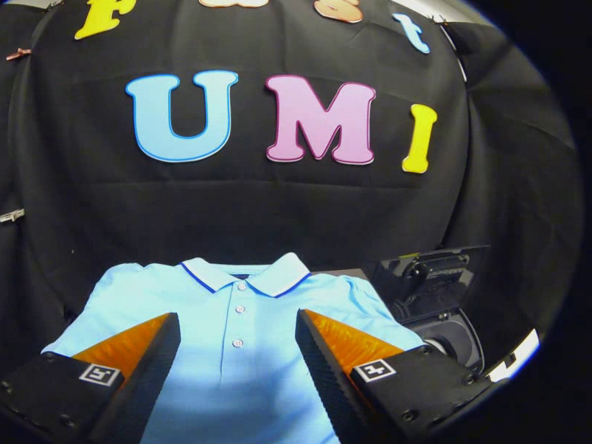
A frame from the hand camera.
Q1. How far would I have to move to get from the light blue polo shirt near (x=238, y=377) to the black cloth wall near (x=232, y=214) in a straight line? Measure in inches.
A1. ~24.0 in

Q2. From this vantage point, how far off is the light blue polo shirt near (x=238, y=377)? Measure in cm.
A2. It's 16.0 cm away.

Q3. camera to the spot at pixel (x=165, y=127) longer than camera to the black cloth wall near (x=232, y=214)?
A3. Nope

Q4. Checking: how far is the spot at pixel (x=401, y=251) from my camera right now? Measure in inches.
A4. The camera is 37.9 in from the spot at pixel (x=401, y=251).

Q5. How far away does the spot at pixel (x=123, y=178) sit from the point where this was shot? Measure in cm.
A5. I'd say 57.8 cm.

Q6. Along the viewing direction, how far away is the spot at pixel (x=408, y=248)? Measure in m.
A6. Roughly 0.969 m.

